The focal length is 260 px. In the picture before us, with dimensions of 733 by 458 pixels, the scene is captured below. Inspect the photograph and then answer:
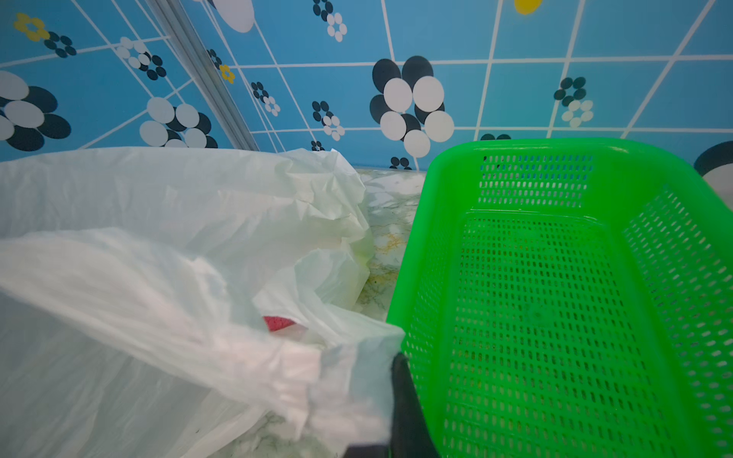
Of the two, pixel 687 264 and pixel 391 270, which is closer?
pixel 687 264

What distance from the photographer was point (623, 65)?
0.32m

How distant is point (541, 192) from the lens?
35.8 cm

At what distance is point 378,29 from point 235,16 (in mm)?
292

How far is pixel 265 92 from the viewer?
1.870 ft

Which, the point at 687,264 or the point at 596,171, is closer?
the point at 687,264

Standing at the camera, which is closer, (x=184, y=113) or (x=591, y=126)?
(x=591, y=126)

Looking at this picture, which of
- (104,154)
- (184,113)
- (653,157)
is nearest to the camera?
(104,154)

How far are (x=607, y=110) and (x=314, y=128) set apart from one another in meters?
0.53

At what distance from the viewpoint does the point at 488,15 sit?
344mm

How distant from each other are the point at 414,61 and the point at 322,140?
27.2 cm

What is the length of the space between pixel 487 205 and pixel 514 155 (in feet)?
0.26

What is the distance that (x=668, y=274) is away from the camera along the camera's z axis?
0.810 ft

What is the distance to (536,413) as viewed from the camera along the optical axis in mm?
225

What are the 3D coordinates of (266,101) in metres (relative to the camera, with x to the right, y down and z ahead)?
(-0.276, -0.261, 0.584)

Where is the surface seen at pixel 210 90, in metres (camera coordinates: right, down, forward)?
(-0.407, -0.285, 0.587)

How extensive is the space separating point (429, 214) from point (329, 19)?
0.37 metres

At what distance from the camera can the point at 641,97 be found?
0.34 m

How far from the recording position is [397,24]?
1.288 ft

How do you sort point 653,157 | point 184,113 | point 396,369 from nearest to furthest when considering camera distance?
point 396,369, point 653,157, point 184,113

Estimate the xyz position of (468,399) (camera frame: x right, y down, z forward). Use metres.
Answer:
(0.076, 0.155, 0.239)

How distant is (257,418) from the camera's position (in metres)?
0.26

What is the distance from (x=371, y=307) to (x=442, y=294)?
0.300 feet
